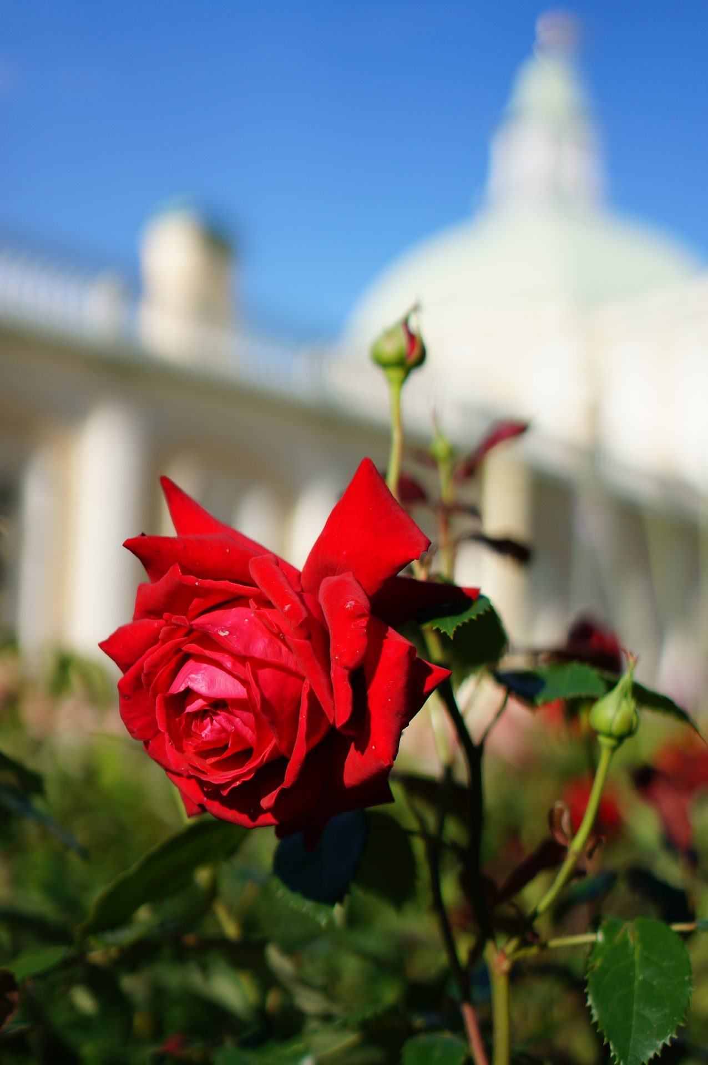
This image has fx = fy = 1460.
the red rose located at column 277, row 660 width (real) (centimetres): 10.7
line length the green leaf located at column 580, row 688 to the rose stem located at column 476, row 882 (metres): 0.074
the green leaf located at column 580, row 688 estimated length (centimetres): 6.8
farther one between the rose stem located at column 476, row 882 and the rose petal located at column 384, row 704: rose stem
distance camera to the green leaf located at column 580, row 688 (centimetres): 48.5
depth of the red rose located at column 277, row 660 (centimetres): 41.4
